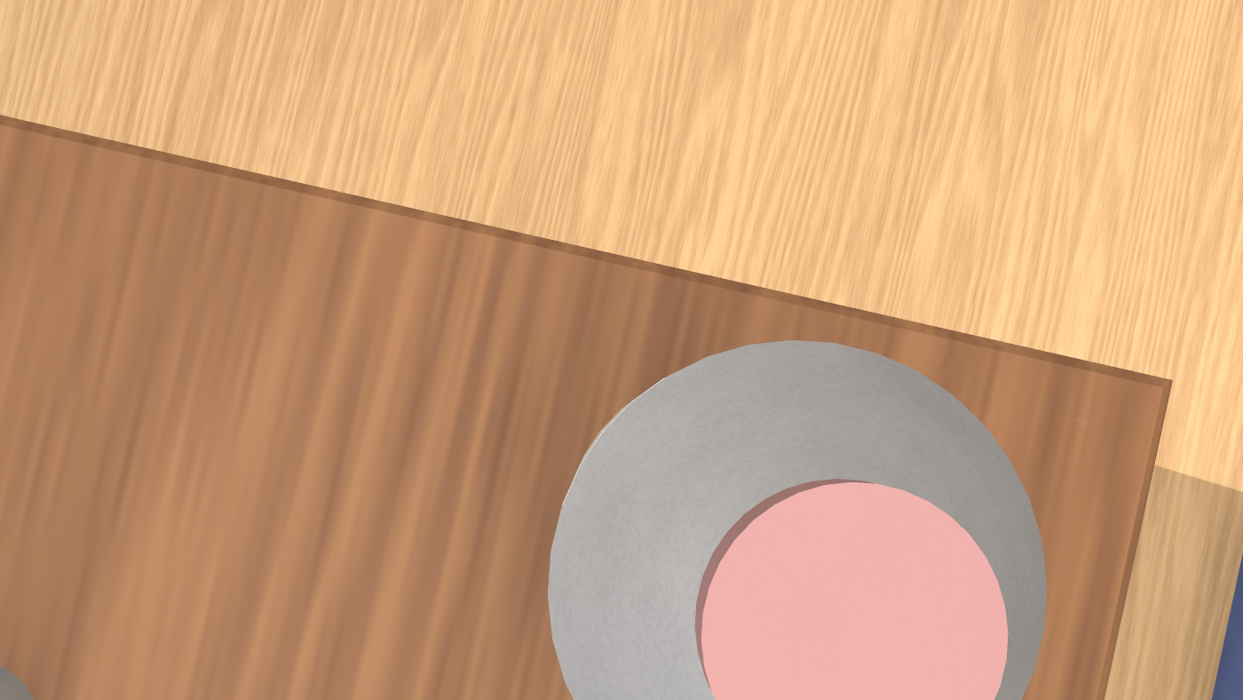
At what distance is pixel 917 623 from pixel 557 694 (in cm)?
19.2

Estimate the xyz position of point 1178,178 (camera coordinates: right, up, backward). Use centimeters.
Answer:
(31.9, 9.8, -117.0)

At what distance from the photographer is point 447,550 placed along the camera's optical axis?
38.4 cm

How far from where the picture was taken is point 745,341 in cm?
38.6

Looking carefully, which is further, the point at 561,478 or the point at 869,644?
the point at 561,478

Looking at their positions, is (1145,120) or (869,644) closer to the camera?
(869,644)

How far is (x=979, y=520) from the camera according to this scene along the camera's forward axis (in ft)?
0.776

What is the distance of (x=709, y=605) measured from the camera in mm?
199

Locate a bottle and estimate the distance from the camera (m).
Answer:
[803, 552], 0.199 m

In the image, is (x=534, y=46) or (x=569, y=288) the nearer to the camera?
(x=569, y=288)

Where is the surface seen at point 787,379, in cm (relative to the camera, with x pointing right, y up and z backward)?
(2.0, -0.4, -24.6)

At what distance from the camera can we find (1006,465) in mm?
254

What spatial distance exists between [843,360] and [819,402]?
1.4 cm

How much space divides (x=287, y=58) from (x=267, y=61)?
0.011m

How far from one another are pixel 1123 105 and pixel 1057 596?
833 millimetres

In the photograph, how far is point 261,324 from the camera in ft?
1.264

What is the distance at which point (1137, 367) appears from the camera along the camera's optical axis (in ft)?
3.824

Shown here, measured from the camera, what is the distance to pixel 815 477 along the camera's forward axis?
0.223m
